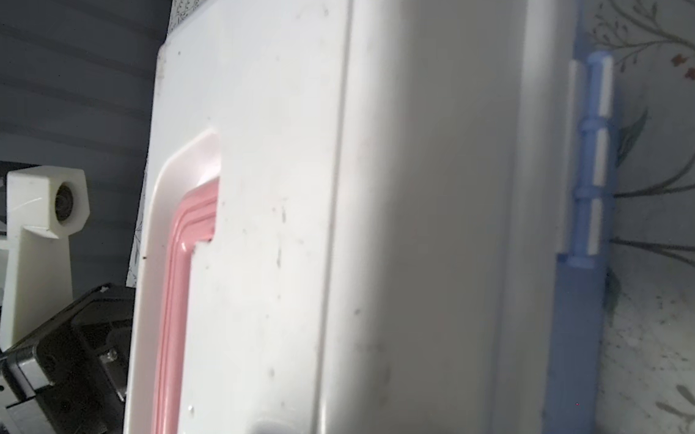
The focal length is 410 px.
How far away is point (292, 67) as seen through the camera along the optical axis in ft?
0.294

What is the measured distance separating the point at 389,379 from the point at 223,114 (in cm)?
8.1

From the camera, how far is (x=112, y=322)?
0.218m

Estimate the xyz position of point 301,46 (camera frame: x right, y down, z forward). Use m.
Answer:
(-0.009, -0.033, 0.088)

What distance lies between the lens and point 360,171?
0.242 ft

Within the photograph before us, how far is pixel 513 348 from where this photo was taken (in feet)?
0.315

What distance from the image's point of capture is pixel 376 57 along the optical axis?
7.4 cm

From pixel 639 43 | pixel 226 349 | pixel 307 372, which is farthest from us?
pixel 639 43

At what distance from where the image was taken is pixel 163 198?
0.510 ft

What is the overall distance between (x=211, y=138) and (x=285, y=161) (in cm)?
4.6

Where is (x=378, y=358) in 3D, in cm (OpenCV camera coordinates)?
(0.6, 2.4, 7.4)

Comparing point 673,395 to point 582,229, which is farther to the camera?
point 673,395

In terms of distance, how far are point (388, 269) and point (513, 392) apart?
0.049 metres

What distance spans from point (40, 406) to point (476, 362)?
0.200 meters

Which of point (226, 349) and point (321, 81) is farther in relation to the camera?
point (226, 349)

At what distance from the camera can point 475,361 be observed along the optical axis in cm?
8.9

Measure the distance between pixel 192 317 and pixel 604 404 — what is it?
0.149 meters

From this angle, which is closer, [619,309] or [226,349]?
[226,349]

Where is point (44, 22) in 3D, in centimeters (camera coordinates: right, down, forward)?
(-39.2, -23.5, 55.7)

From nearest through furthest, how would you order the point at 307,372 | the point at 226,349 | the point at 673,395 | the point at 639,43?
the point at 307,372
the point at 226,349
the point at 673,395
the point at 639,43

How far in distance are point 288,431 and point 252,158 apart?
0.058 meters

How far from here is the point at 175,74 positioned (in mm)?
152

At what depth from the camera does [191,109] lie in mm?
137
